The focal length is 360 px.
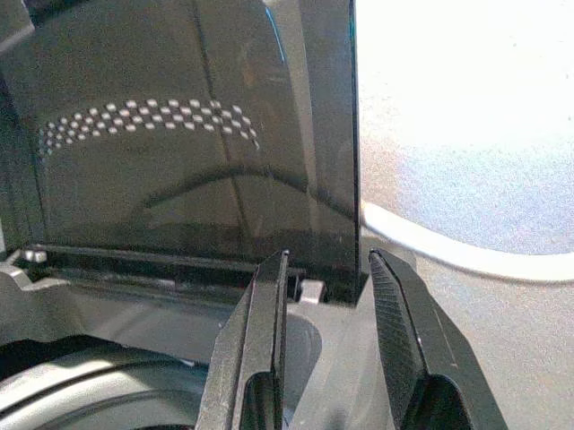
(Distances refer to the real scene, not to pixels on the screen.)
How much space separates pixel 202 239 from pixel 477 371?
0.272 m

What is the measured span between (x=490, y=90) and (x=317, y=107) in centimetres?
19.8

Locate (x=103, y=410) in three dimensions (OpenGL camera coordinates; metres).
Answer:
(-0.208, -0.230, -0.410)

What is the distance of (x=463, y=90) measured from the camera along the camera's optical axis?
338 mm

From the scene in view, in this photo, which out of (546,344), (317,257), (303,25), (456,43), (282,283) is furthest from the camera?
(546,344)

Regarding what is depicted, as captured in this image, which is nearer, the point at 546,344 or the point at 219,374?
the point at 219,374

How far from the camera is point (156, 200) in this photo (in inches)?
12.87

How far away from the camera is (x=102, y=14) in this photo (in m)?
0.282

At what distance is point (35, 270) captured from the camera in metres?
0.382

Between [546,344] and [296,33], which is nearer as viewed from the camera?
[296,33]

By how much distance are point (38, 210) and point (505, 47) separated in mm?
486

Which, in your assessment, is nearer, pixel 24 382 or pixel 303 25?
pixel 303 25

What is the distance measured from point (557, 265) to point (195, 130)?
255 millimetres

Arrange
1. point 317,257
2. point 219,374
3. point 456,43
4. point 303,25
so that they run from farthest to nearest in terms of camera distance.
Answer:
point 456,43 → point 317,257 → point 303,25 → point 219,374

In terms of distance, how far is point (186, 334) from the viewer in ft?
1.010

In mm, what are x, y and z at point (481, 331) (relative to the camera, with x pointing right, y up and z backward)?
(214, -135, -398)

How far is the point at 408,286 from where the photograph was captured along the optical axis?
88mm

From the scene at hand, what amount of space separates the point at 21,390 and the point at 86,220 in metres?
0.204

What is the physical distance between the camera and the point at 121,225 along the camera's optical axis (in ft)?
1.170

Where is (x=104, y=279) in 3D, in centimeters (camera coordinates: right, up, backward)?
(-17.5, -6.8, -34.6)

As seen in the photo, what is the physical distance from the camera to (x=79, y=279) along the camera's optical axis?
1.175 ft

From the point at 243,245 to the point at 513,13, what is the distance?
0.984 feet

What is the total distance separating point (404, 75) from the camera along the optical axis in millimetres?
352
